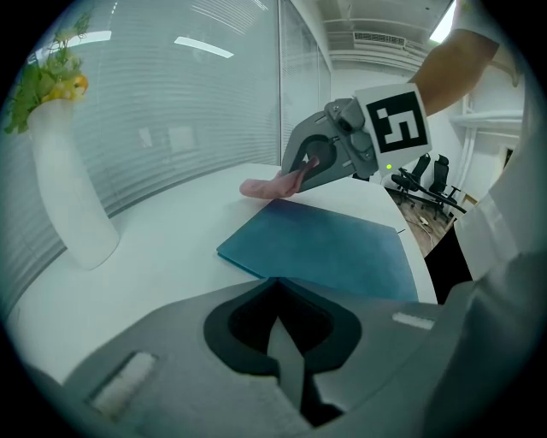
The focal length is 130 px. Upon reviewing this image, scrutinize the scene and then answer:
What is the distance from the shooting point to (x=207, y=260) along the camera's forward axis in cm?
13.9

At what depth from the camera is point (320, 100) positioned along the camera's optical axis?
4.338ft

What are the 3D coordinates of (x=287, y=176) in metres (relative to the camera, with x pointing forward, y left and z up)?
(0.179, -0.017, 0.058)

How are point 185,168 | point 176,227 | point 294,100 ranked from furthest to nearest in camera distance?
point 294,100 > point 185,168 > point 176,227

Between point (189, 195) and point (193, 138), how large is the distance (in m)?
0.248

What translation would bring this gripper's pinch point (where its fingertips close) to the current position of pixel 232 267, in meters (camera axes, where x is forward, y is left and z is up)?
(0.024, 0.055, -0.003)

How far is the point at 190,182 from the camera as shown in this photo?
398 millimetres

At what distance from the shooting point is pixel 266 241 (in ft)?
0.523

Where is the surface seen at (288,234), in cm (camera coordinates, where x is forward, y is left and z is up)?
(17.0, -1.7, -2.4)

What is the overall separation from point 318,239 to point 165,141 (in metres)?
0.502

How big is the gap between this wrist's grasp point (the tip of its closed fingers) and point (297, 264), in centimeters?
2.6

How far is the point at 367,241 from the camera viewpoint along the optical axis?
15.4 centimetres

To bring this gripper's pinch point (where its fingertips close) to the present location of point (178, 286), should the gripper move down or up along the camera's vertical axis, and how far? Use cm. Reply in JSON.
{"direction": "down", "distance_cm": 2.0}

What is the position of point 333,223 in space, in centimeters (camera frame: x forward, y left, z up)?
(18.9, -9.0, -1.1)

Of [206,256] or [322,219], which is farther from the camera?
[322,219]

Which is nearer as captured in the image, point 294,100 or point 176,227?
point 176,227

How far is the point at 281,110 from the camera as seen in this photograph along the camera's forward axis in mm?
745

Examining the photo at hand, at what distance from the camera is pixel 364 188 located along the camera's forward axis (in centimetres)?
34.9

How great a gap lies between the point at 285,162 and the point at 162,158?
408mm

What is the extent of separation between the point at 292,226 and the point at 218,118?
0.544 m

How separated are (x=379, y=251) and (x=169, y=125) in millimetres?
596

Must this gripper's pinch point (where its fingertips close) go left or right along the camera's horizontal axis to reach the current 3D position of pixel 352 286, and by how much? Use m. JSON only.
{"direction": "right", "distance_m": 0.066}

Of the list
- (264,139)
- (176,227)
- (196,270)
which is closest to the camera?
(196,270)

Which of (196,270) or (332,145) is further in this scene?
(332,145)

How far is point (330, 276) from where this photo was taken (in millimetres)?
116

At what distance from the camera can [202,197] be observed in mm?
292

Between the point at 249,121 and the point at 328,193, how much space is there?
574 millimetres
